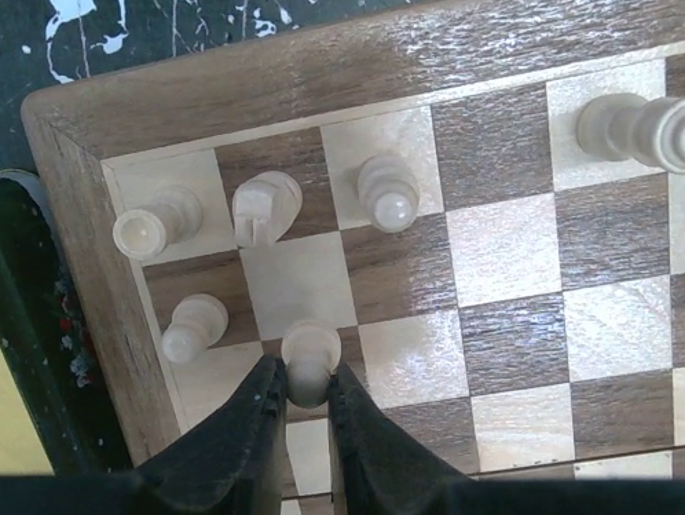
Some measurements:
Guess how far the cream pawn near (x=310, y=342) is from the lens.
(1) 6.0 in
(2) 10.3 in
(1)
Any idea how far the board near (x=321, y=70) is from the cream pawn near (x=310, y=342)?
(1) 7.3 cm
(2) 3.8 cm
(1)
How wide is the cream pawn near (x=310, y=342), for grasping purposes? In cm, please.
1.3 cm.
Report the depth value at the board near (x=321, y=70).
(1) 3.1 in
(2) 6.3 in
(2)
